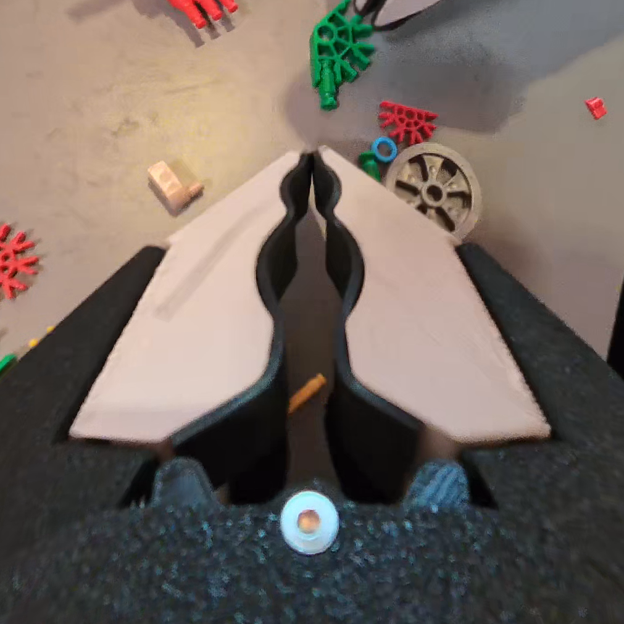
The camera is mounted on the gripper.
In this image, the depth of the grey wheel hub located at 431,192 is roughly 181 millimeters.
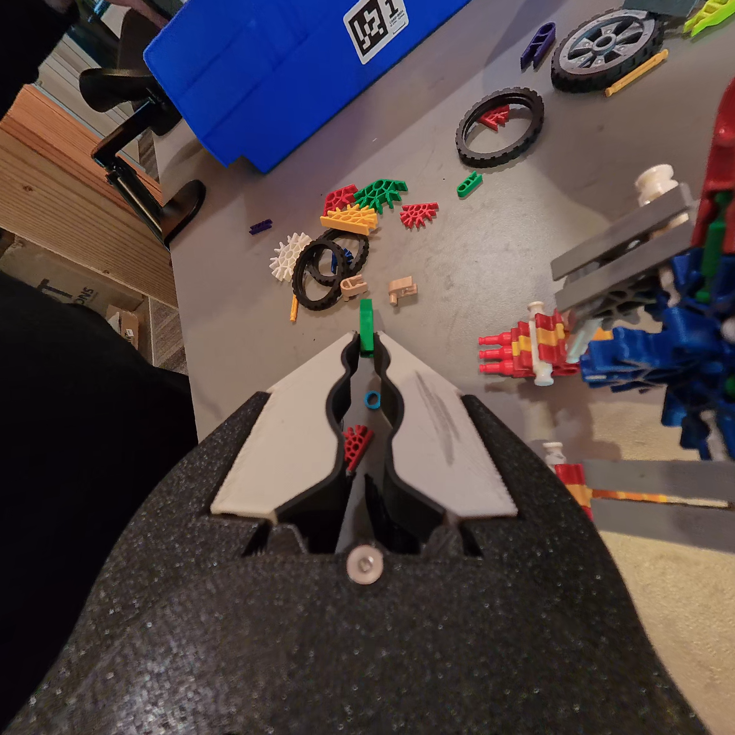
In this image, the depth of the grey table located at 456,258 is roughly 165 millimeters.
